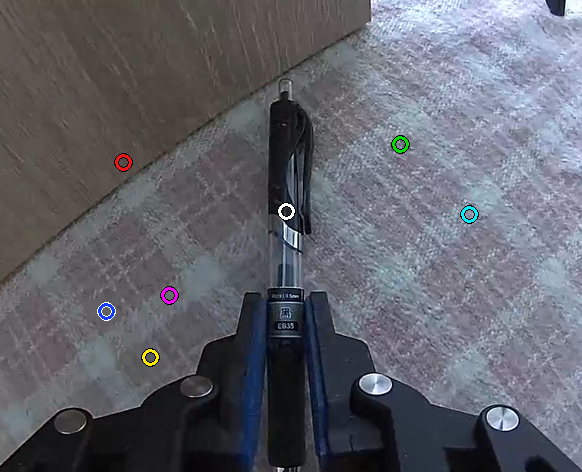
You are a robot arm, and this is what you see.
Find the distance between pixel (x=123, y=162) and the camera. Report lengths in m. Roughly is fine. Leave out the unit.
0.13
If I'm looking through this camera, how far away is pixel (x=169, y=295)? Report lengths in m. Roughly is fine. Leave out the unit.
0.13
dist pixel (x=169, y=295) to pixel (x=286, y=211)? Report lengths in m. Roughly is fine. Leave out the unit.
0.05
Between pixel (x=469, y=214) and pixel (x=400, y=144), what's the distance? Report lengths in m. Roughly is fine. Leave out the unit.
0.04
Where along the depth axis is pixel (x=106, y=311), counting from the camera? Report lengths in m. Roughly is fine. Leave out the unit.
0.13
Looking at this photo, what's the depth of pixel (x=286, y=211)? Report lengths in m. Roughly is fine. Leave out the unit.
0.13
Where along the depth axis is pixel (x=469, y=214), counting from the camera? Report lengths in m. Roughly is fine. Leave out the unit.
0.14
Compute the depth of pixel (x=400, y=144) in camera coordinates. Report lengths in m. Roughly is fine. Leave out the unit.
0.15
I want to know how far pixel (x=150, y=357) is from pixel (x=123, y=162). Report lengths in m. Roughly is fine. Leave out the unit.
0.07
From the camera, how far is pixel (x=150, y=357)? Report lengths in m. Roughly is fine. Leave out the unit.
0.13
